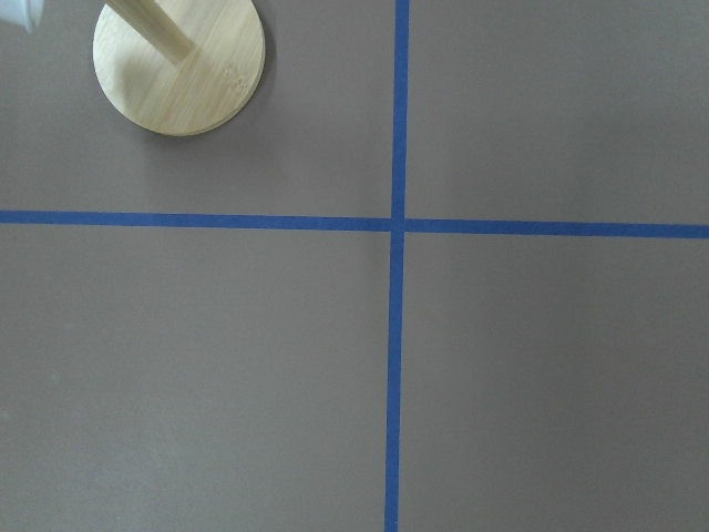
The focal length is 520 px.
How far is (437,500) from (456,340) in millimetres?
122

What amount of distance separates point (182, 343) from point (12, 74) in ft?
0.802

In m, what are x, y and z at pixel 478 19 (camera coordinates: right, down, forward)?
(0.089, -0.181, 0.373)

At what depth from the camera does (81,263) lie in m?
0.396

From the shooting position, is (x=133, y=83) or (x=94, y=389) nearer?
(x=133, y=83)

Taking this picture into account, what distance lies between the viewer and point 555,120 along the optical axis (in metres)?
0.372

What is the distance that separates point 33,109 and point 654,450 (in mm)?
532

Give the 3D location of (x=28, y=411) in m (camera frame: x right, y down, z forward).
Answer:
(-0.257, 0.112, 0.403)

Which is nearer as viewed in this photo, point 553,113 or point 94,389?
point 553,113

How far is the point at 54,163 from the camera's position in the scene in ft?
1.295

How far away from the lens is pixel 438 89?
0.376 m

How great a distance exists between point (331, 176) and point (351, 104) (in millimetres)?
55

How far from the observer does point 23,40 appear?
0.393 m

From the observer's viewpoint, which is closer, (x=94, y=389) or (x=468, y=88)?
(x=468, y=88)

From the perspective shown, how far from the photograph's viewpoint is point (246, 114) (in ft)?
1.262

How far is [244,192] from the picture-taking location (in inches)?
15.23

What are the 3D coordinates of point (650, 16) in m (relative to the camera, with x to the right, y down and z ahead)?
(0.211, -0.181, 0.366)

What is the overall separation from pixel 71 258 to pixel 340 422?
0.242 m

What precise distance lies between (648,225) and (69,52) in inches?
17.73

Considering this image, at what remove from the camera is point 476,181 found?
1.237ft

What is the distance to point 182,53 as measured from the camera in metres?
0.364
